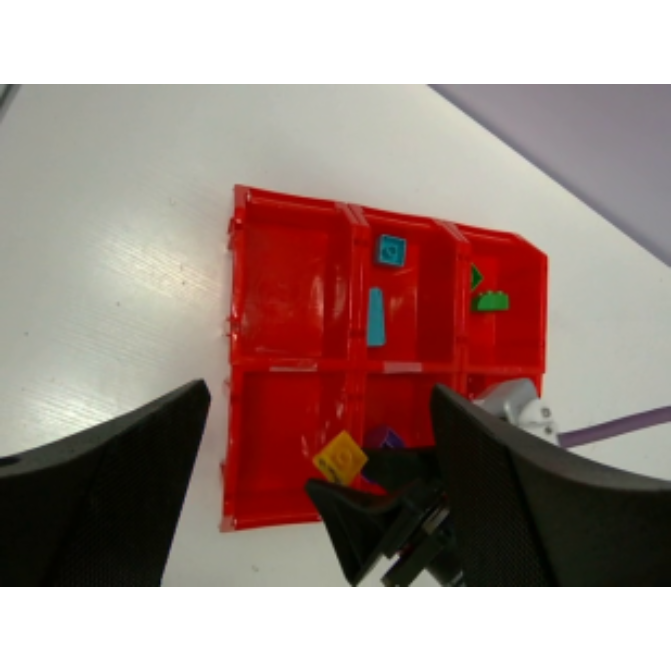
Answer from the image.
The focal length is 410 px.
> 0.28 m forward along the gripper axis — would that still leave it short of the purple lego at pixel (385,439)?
Nope
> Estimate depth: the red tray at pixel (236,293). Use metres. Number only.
0.361
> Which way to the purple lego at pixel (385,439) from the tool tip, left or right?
right
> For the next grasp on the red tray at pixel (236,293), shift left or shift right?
left
